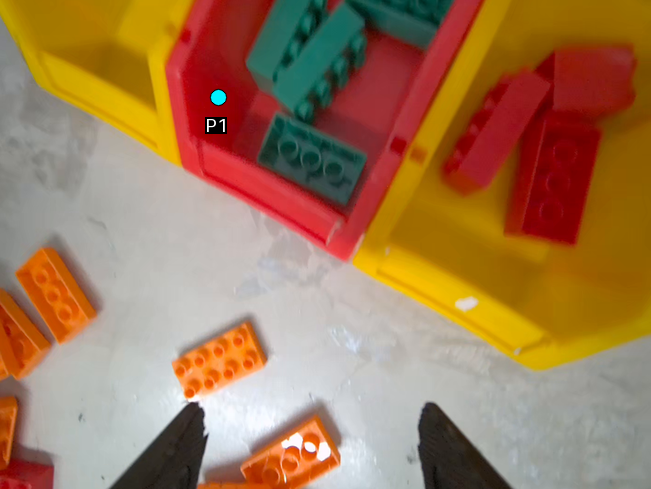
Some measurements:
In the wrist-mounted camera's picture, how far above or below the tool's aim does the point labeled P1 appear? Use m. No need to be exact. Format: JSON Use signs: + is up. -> {"up_m": 0.08}
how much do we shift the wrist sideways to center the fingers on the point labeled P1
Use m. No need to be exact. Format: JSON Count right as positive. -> {"right_m": -0.05}
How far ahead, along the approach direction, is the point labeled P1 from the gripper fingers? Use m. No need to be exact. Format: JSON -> {"estimate_m": 0.14}
